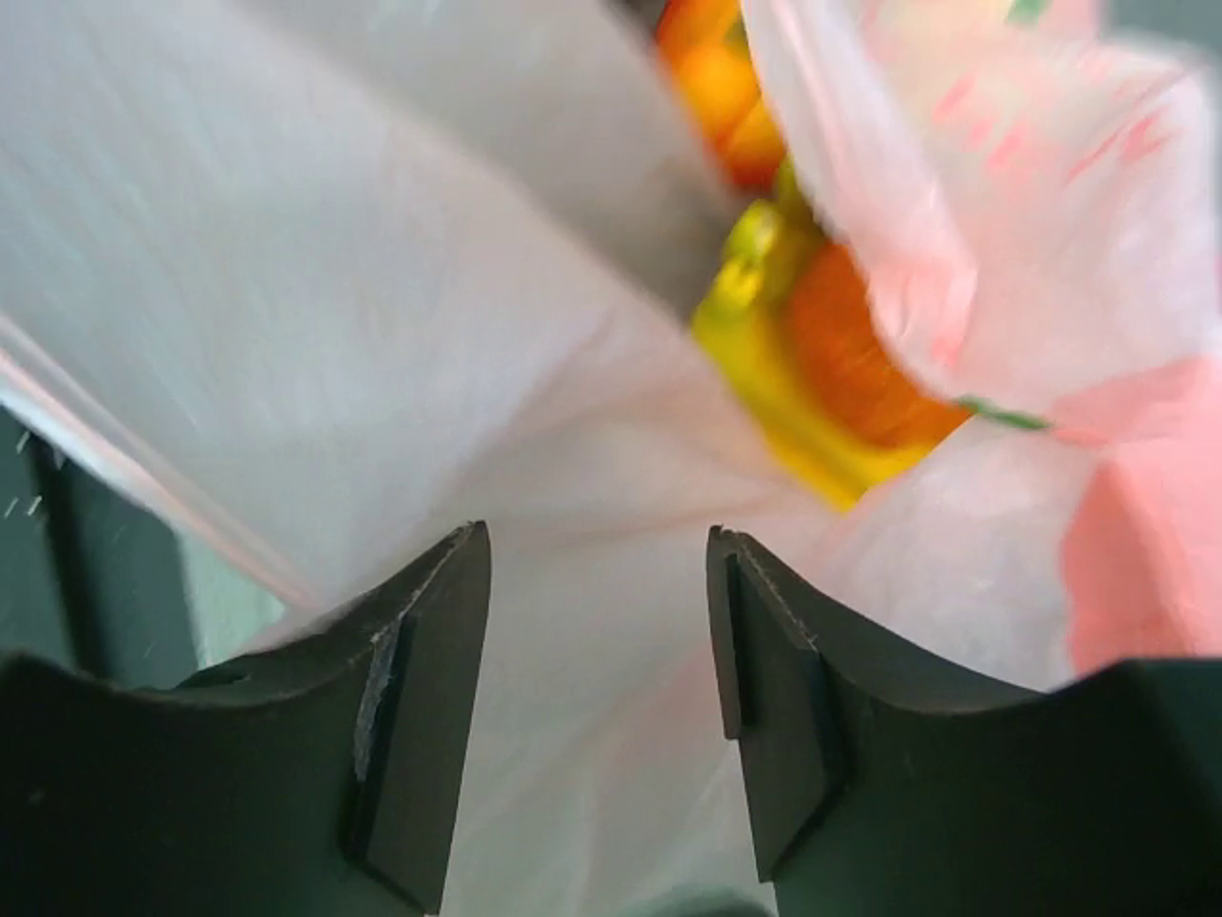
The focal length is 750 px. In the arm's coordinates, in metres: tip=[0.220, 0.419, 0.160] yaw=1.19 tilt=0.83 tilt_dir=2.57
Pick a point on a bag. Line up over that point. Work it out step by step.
Bag: at (1012, 176)
Spot straight below the gripper: (555, 504)
Error right in the image ≈ 0.103 m
Error up in the image ≈ 0.085 m
Image right, in the arm's axes = (cos(yaw), sin(yaw)) = (cos(1.19), sin(1.19)) = (0.372, 0.928)
Image up, in the arm's axes = (-sin(yaw), cos(yaw)) = (-0.928, 0.372)
Move = error right × image right + error up × image up = 0.103 × (0.372, 0.928) + 0.085 × (-0.928, 0.372) = (-0.041, 0.127) m
Target = tip + move = (0.220, 0.419) + (-0.041, 0.127) = (0.179, 0.546) m
Distance to move = √((-0.041)² + 0.127²) = 0.133 m
Already lined up (within 0.02 m)? 0.133 ≥ 0.02, so no
